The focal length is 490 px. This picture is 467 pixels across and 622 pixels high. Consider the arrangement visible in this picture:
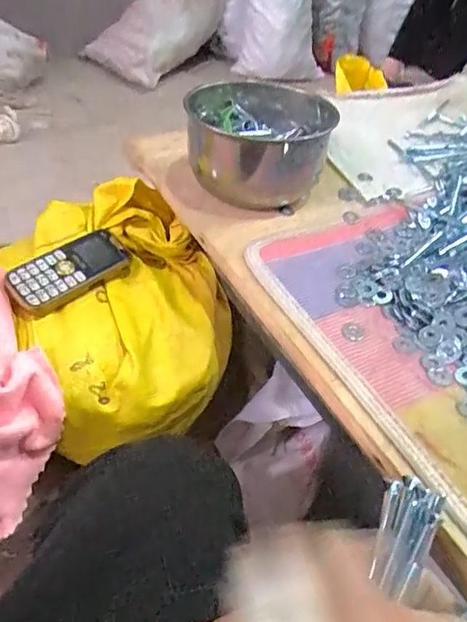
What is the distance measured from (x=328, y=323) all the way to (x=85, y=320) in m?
0.244

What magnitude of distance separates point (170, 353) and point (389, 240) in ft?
0.858

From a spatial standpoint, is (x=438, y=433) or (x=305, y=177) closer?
(x=438, y=433)

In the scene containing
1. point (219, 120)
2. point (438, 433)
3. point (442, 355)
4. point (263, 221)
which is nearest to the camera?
point (438, 433)

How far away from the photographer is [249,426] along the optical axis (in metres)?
0.579

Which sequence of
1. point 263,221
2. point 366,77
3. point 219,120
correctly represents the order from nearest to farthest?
point 263,221 < point 219,120 < point 366,77

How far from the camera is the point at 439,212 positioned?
1.789ft

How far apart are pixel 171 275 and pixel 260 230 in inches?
5.12

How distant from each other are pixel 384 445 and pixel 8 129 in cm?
161.0

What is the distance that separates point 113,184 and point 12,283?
172mm

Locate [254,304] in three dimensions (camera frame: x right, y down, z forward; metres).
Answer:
(0.019, -0.006, 0.447)

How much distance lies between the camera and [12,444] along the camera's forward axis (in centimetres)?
44.8

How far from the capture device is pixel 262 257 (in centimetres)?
48.5

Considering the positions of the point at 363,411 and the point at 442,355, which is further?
the point at 442,355

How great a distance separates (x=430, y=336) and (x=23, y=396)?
1.182ft

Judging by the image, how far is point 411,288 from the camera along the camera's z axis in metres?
0.448

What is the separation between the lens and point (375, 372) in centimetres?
38.7

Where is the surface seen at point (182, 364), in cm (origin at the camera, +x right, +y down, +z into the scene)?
(-5.2, 5.5, 50.3)

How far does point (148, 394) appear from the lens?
0.471 m

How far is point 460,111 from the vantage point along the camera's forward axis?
0.849 m

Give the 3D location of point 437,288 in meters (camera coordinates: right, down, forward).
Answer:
(0.185, -0.020, 0.447)

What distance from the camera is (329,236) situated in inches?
20.61

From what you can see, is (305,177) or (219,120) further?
(219,120)
